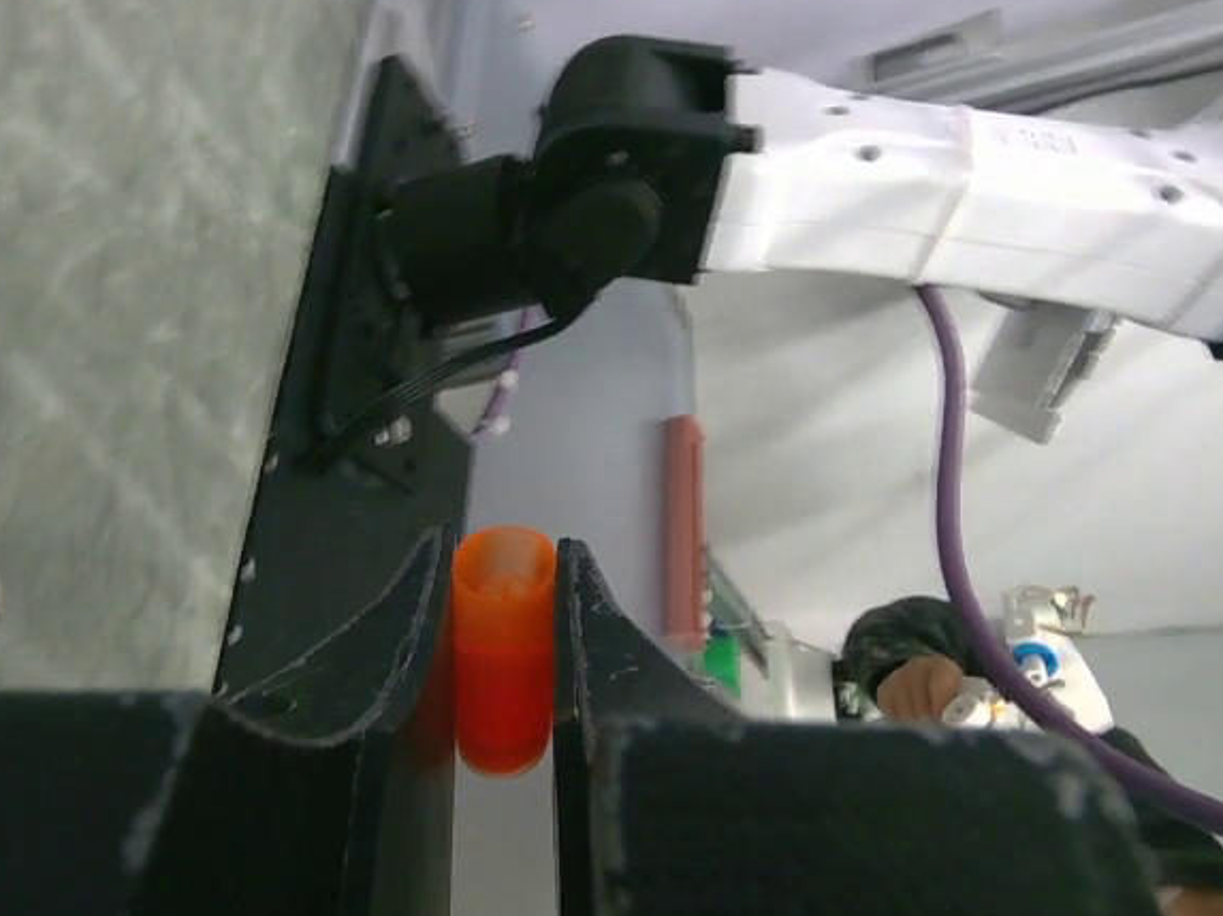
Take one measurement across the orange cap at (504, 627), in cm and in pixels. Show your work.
Physical size ≈ 3.6 cm
Endpoints: (504, 528), (504, 776)
Apparent size = 776 - 528 = 248 px
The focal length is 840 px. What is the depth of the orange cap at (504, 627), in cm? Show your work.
Distance from the camera = focal length · physical size / apparent size = 840 · 3.6 / 248 = 12.2 cm
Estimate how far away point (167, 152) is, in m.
0.26
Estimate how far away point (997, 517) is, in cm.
129.1
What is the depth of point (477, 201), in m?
0.32
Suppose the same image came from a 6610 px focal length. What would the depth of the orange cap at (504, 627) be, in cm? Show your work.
Distance from the camera = focal length · physical size / apparent size = 6610 · 3.6 / 248 = 96.0 cm
